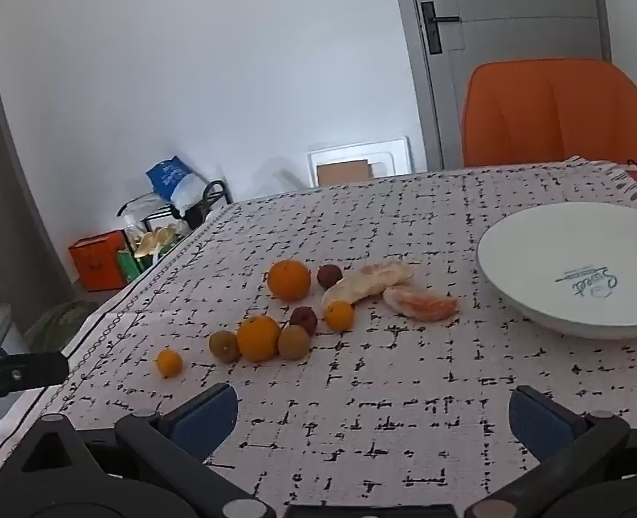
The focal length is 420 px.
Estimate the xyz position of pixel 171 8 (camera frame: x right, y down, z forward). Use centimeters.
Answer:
(-75.8, -122.8, 175.7)

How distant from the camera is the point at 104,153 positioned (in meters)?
2.236

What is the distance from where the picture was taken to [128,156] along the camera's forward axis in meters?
2.213

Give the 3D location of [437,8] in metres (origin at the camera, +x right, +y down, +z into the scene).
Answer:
(0.452, -1.041, 1.495)

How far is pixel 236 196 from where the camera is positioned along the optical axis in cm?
216.4

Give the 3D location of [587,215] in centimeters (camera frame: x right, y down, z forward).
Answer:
(26.3, -4.7, 35.9)

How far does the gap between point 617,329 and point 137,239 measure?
236.5cm

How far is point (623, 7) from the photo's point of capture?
43.53 inches

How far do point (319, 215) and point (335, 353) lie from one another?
31.2cm

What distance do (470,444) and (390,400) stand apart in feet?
0.214

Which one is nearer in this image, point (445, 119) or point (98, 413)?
point (98, 413)

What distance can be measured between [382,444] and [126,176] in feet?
7.932

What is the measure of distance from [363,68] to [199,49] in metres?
0.802

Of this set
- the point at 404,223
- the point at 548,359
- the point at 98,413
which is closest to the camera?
the point at 548,359

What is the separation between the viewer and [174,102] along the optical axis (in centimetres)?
200.1

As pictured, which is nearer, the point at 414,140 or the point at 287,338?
the point at 287,338

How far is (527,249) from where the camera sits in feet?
1.181

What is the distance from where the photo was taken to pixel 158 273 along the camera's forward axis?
57.5cm

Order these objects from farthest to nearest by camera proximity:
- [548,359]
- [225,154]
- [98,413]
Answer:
[225,154] > [98,413] > [548,359]

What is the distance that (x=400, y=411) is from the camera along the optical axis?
0.257 meters

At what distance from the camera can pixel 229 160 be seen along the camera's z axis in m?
2.085

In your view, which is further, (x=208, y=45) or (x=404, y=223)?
(x=208, y=45)

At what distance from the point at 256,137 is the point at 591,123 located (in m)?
1.543
